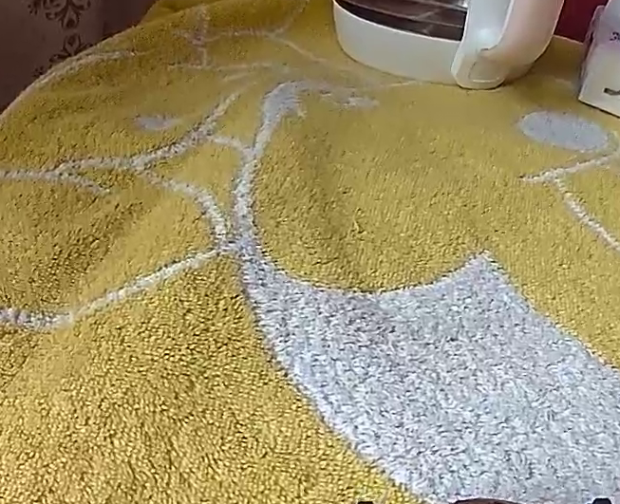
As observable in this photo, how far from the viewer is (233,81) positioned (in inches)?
12.16

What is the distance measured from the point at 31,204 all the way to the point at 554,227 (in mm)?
217

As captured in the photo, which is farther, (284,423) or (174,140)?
(174,140)

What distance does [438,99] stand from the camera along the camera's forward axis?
321 millimetres

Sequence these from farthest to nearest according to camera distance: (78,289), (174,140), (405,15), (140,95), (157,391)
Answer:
1. (405,15)
2. (140,95)
3. (174,140)
4. (78,289)
5. (157,391)

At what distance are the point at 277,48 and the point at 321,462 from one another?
0.947 ft

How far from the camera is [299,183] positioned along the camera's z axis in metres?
0.231

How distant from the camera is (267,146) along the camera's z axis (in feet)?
0.810

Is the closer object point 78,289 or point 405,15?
point 78,289

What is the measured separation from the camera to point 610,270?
0.212 metres

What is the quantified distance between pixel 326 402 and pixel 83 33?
0.599 metres

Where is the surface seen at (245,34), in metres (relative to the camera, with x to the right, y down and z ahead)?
(-0.050, -0.144, 0.371)

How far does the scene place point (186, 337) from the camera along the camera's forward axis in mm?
171

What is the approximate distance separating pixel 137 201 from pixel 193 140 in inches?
1.81

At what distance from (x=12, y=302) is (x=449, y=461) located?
151 mm

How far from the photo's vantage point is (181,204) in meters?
0.221

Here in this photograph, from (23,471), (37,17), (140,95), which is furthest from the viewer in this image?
(37,17)

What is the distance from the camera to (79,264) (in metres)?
0.199

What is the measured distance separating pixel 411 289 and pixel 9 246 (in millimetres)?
151

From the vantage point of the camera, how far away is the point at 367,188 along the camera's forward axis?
23.9 cm

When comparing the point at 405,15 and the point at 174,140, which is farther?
the point at 405,15

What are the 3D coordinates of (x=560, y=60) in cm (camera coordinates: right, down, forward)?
(17.8, -15.3, 39.9)

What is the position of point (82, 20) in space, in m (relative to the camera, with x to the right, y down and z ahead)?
(-0.270, -0.264, 0.591)
